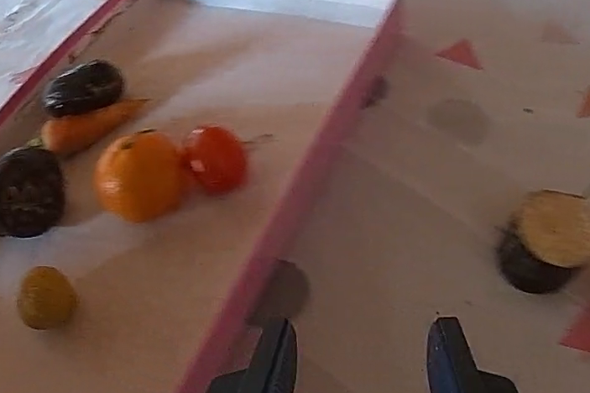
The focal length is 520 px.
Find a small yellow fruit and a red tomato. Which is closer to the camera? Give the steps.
Small yellow fruit: pixel (45, 296), depth ≈ 17.8 cm
Red tomato: pixel (215, 158), depth ≈ 21.3 cm
Compare the depths: 17.8 < 21.3
Closer: small yellow fruit
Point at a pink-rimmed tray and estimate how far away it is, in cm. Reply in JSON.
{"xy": [321, 146], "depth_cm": 21.4}
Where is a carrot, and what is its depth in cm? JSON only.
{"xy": [82, 126], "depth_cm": 24.3}
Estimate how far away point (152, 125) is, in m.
0.258
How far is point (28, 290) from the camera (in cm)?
17.7
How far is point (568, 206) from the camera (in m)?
0.196
